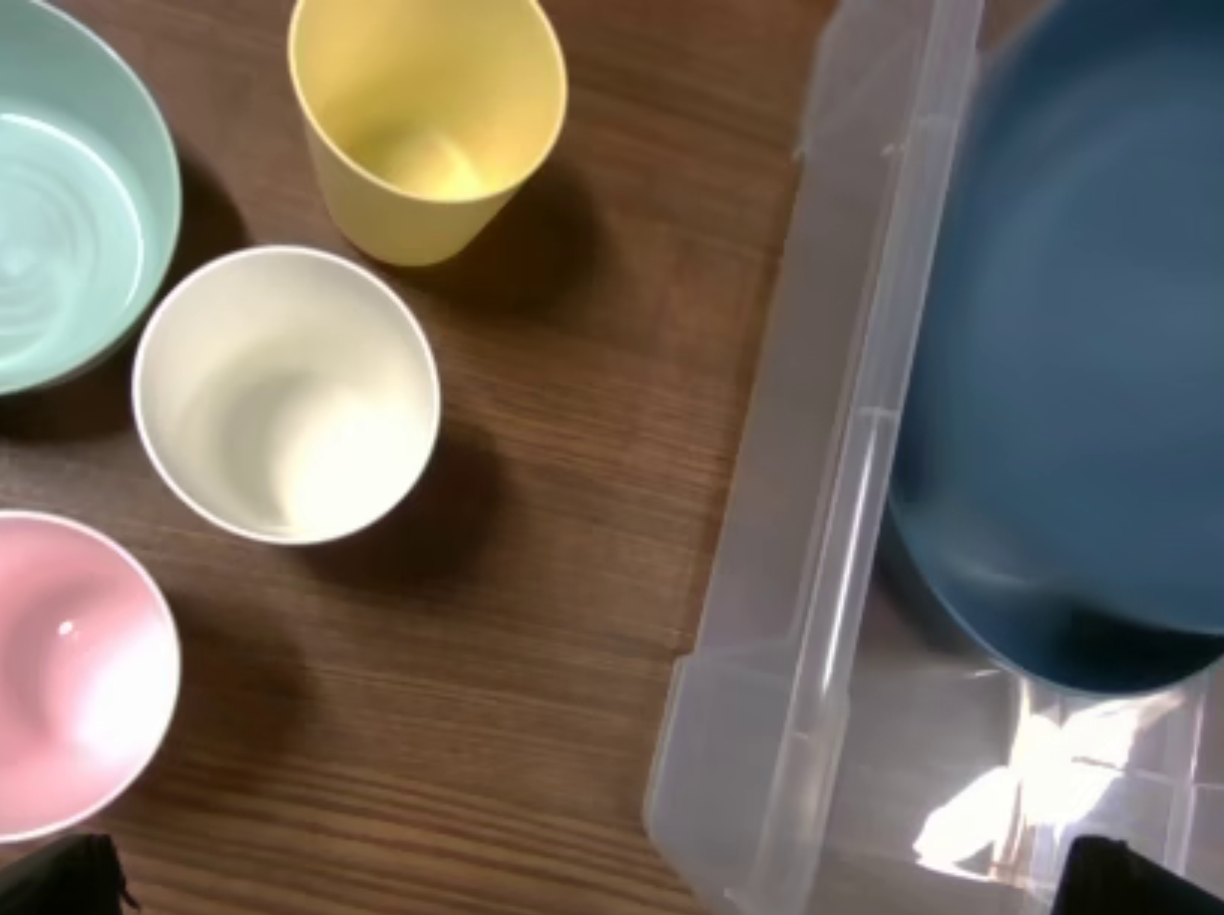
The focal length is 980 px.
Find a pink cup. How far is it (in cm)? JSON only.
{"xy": [4, 653], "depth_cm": 29.5}
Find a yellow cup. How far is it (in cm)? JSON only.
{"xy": [429, 76], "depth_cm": 32.2}
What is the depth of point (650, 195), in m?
0.372
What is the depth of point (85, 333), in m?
0.311
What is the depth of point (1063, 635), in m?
0.354
